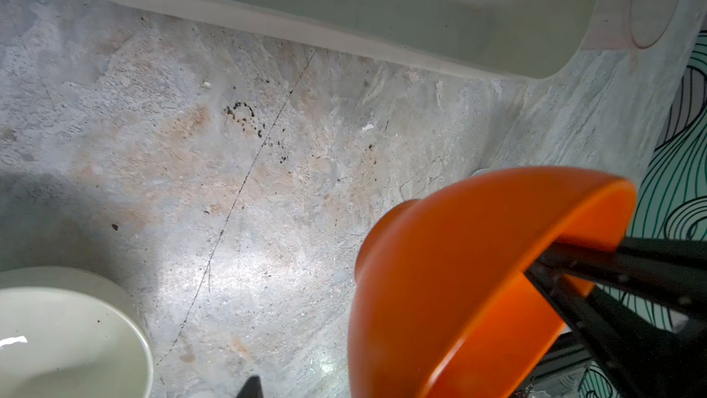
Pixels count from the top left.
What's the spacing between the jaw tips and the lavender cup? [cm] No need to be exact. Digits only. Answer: Not in this picture.
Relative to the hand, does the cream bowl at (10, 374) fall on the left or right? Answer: left
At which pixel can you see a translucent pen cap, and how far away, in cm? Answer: No translucent pen cap in this image.
